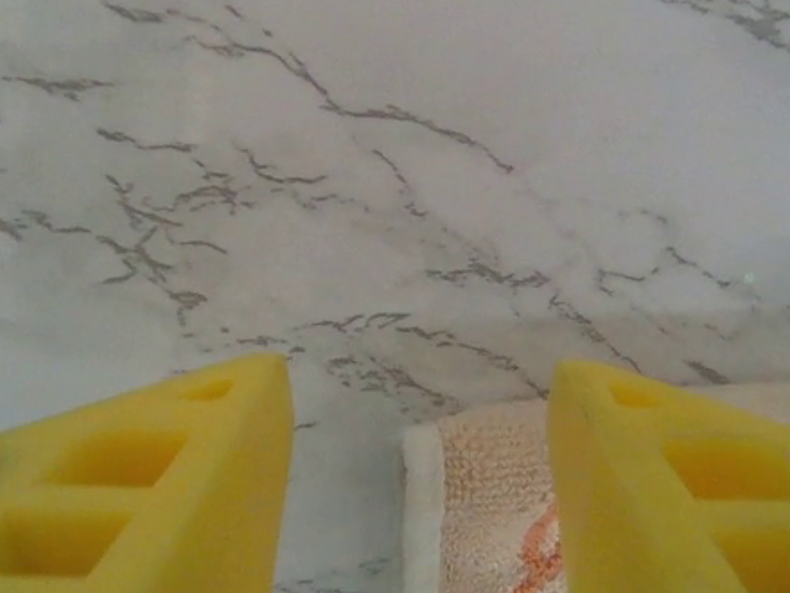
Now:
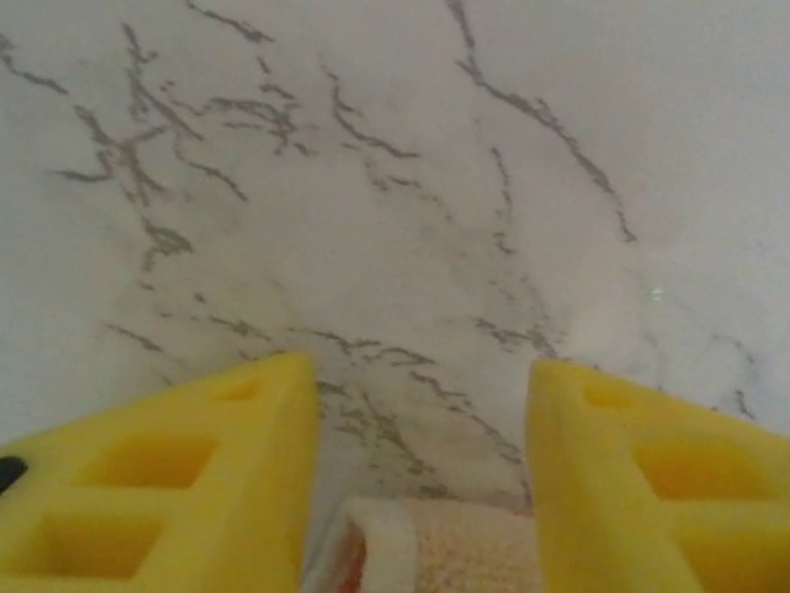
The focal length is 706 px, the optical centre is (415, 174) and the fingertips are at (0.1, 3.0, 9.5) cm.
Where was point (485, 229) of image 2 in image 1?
[397, 206]
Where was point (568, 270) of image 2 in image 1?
[473, 210]
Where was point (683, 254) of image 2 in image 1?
[557, 162]
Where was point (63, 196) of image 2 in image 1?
[112, 296]
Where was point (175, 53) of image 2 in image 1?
[142, 178]
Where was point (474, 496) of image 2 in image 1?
[494, 407]
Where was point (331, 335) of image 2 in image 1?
[325, 322]
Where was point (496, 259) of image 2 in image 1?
[416, 223]
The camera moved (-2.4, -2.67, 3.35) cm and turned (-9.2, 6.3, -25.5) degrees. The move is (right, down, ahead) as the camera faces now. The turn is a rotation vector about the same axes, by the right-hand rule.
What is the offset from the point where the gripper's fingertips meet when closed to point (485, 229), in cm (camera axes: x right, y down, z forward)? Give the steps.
Same point in image 1: (397, 206)
Lens distortion: small
With the camera's turn undone = (397, 206) rotated by (9.2, -6.3, 25.5) degrees = (334, 67)
Shift in y = 67 − 229 = -162 px
Pixels from centre = 67 − 174 = -107 px
Depth = (focal length × move down − pixels from centre × move ahead) ÷ shift = (706 × (-2.67) − (-107) × 3.35) ÷ (-162) = (-1885.02 − (-358.45)) ÷ (-162) = -1526.57 ÷ (-162) = 9.4 cm
Right of the camera = (x − centre x) × depth ÷ focal length = (485 − 415) × 9.4 ÷ 706 = 0.9 cm
Down from the camera = (y − centre y) × depth ÷ focal length = (229 − 174) × 9.4 ÷ 706 = 0.7 cm
From the fingertips = (right, down, depth) − fingertips = (0.9, 0.7, 9.4) − (0.1, 3.0, 9.5) = (0.8, -2.3, -0.1) cm
Would the fingertips close on that exact spot? no
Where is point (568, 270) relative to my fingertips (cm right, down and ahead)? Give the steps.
Same point in image 1: (473, 210)
Lens distortion: small
With the camera's turn undone = (473, 210) rotated by (9.2, -6.3, 25.5) degrees = (401, 104)
Shift in x = 401 − 568 = -167 px
Pixels from centre = 401 − 415 = -14 px
Depth = (focal length × move right − pixels from centre × move ahead) ÷ shift = (706 × (-2.4) − (-14) × 3.35) ÷ (-167) = (-1694.4 − (-46.9)) ÷ (-167) = -1647.5 ÷ (-167) = 9.9 cm
Right of the camera = (x − centre x) × depth ÷ focal length = (568 − 415) × 9.9 ÷ 706 = 2.1 cm
Down from the camera = (y − centre y) × depth ÷ focal length = (270 − 174) × 9.9 ÷ 706 = 1.3 cm
From the fingertips = (right, down, depth) − fingertips = (2.1, 1.3, 9.9) − (0.1, 3.0, 9.5) = (2.0, -1.7, 0.4) cm
Would the fingertips close on that exact spot? maybe
